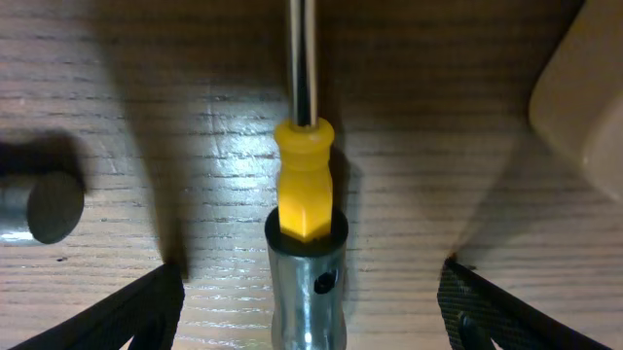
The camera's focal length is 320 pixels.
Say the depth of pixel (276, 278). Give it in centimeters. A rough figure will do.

about 7 cm

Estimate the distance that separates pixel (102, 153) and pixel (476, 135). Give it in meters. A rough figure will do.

about 0.08 m

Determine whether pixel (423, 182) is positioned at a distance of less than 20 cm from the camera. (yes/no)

yes

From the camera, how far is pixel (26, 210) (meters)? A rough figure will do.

about 0.06 m

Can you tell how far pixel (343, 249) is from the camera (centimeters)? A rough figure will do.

about 7 cm

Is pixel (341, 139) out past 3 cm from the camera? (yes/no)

yes

